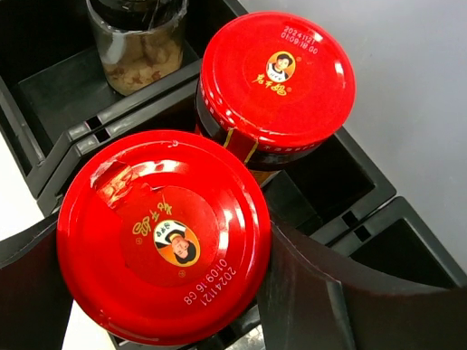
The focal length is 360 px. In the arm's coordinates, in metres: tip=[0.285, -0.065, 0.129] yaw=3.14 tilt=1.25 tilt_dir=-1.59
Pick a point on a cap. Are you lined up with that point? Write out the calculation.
Cap: at (166, 225)
Spot straight below the gripper: (168, 212)
Gap right in the image ≈ 0.000 m
Gap up in the image ≈ -0.014 m
Image right, in the arm's axes = (cos(yaw), sin(yaw)) = (cos(3.14), sin(3.14)) = (-1.000, 0.002)
Image up, in the arm's axes = (-sin(yaw), cos(yaw)) = (-0.002, -1.000)
Move = gap right * image right + gap up * image up = 0.000 * (-1.000, 0.002) + (-0.014) * (-0.002, -1.000) = (0.000, 0.014) m
Target = tip + move = (0.285, -0.065) + (0.000, 0.014) = (0.285, -0.051) m
Distance to move = sqrt(0.000^2 + 0.014^2) = 0.014 m
Lined up (within 0.02 m)? 0.014 < 0.02, so yes
